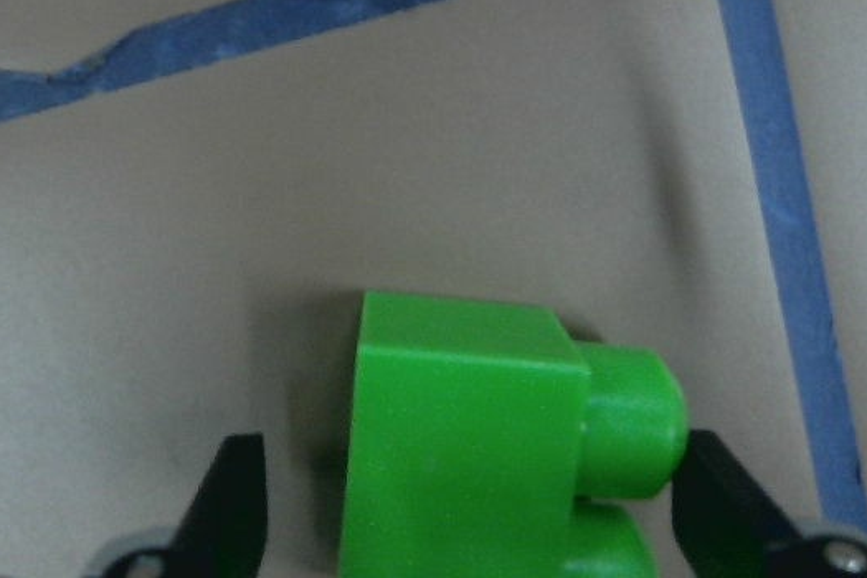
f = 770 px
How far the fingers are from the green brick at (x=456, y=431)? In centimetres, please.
About 4.0 cm straight-line.

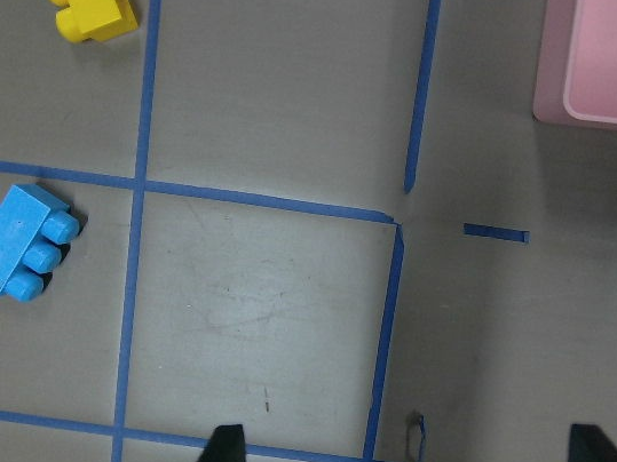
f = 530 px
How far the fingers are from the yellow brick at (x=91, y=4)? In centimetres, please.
About 44.2 cm straight-line.

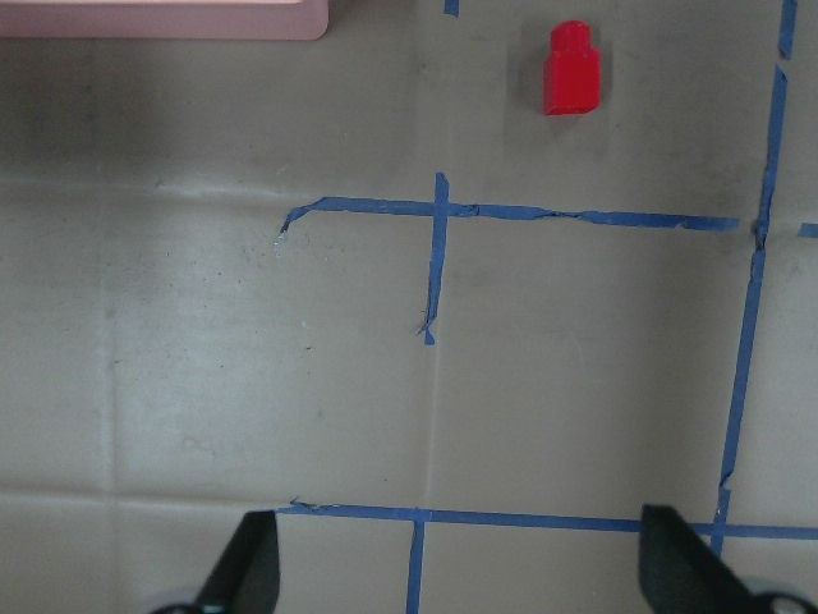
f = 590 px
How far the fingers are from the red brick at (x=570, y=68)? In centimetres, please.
About 33.3 cm straight-line.

